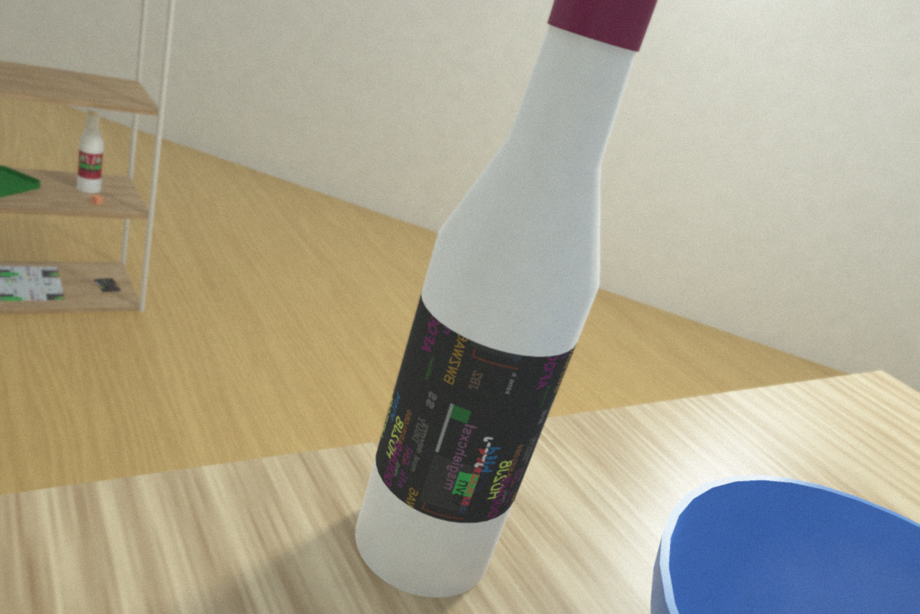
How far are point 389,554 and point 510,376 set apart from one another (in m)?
0.095

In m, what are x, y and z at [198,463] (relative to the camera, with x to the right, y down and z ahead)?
(-0.595, 0.355, 1.623)

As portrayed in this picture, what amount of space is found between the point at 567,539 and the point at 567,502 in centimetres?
2.8

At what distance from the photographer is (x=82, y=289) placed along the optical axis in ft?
6.919

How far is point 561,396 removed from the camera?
2357 mm

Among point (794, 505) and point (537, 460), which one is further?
point (537, 460)

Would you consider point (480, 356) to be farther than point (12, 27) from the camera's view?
No

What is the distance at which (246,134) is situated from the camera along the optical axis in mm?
3467

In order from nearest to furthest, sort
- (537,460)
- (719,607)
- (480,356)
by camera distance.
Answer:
(480,356), (719,607), (537,460)

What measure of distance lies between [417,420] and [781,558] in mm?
175

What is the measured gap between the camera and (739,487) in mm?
294

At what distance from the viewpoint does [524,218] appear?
0.226 metres

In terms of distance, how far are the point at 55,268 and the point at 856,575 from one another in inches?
92.22

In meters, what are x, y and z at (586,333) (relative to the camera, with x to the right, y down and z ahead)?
(0.507, 0.105, 2.869)

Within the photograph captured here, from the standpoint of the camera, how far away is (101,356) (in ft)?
6.141

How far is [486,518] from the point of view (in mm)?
273

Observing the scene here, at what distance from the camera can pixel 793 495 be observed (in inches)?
11.99
